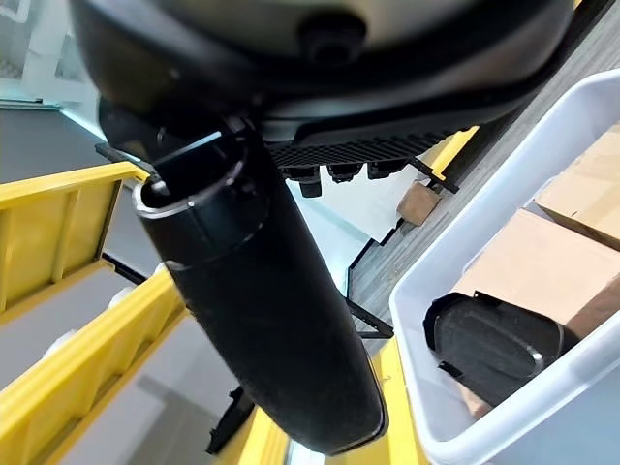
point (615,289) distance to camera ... 35.4 cm
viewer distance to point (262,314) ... 6.6 cm
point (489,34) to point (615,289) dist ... 47.2 cm
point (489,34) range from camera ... 4.8 cm
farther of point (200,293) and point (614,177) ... point (614,177)
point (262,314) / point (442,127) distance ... 5.7 cm
